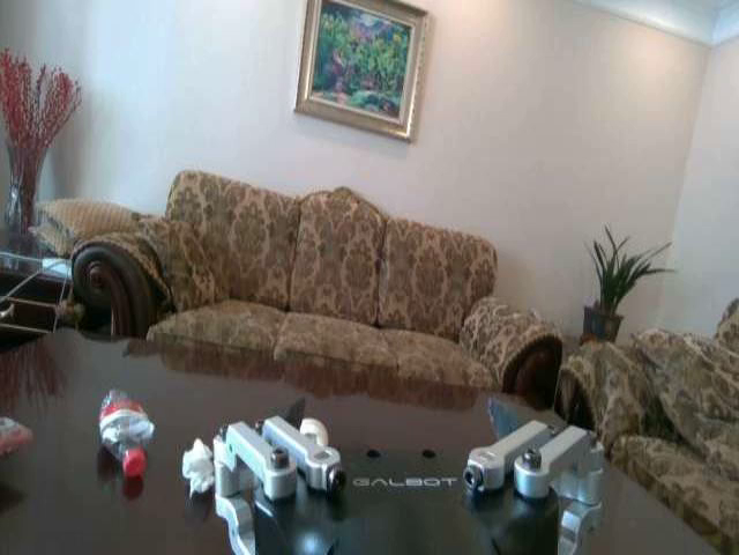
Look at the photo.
Where in the image can you see the bottle?
Answer: 121,429
I want to know how far pixel 92,311 is from the camera. [m]
Answer: 1.66
How far does the camera sit from pixel 207,310, in m?
Answer: 1.86
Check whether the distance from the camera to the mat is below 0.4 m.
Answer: not visible
